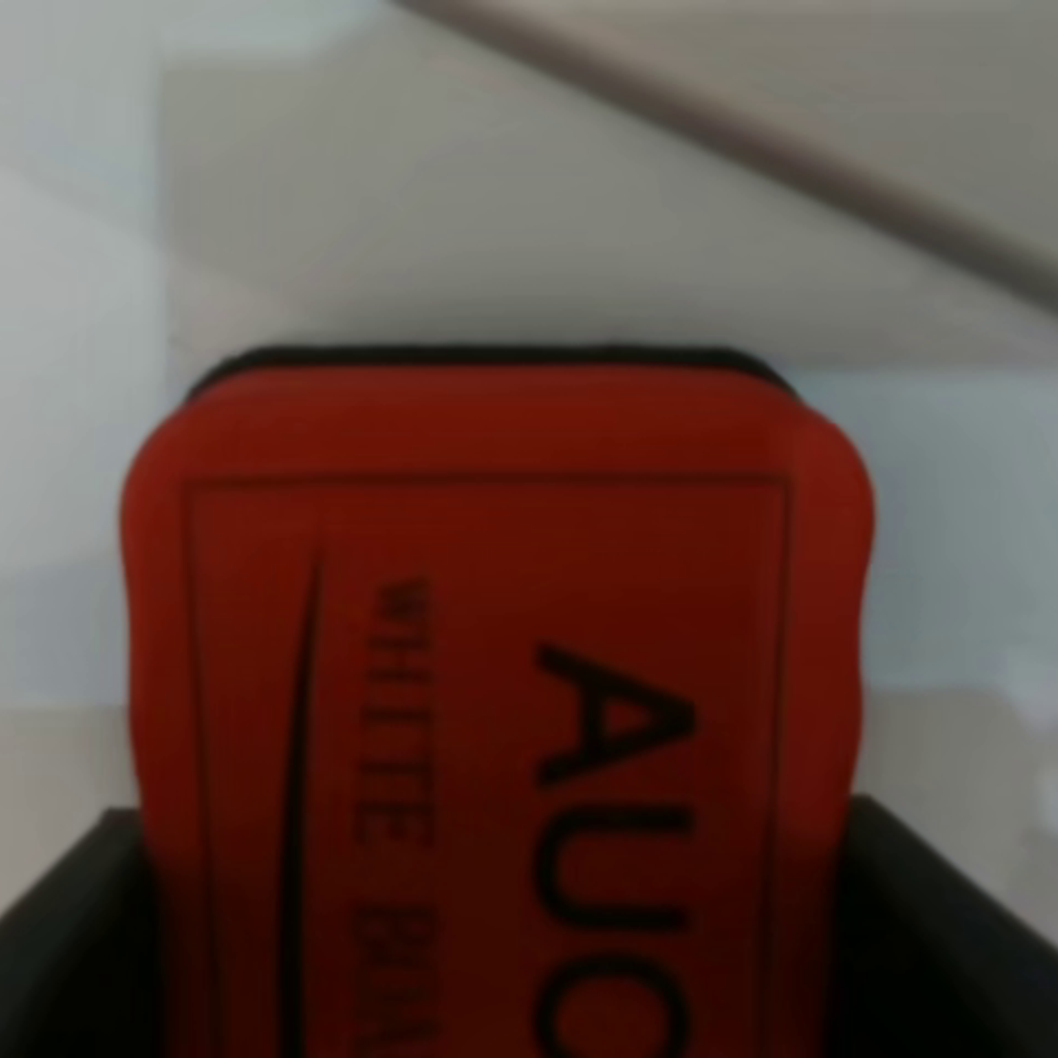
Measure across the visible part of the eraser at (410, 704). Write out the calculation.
Actual span ≈ 5.8 cm
Edge pixels: (131, 704), (860, 704)
Apparent span = 860 - 131 = 729 px
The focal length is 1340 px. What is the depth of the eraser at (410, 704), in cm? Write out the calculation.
Depth = focal length · actual span / apparent span = 1340 · 5.8 / 729 = 10.7 cm
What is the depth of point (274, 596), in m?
0.105
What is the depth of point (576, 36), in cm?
10.6
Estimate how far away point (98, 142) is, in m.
0.108
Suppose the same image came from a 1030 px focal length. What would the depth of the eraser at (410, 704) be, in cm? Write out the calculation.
Depth = focal length · actual span / apparent span = 1030 · 5.8 / 729 = 8.2 cm
